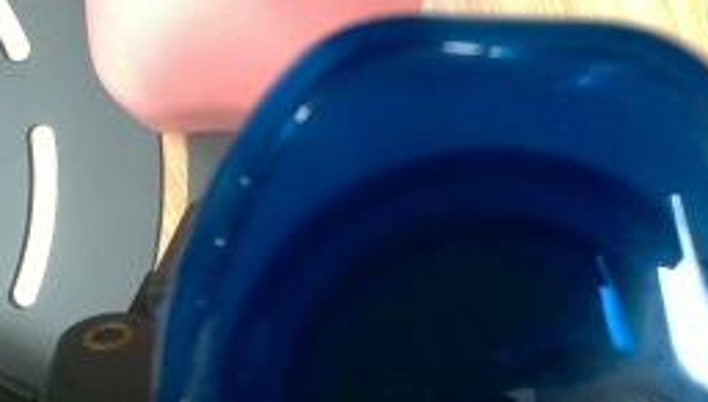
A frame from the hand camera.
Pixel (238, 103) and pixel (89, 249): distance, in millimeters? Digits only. 108
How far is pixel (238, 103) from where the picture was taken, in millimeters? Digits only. 97
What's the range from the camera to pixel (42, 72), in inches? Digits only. 7
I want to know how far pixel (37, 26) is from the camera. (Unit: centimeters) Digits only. 17
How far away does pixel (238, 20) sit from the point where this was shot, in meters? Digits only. 0.09
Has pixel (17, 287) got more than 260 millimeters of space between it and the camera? No.
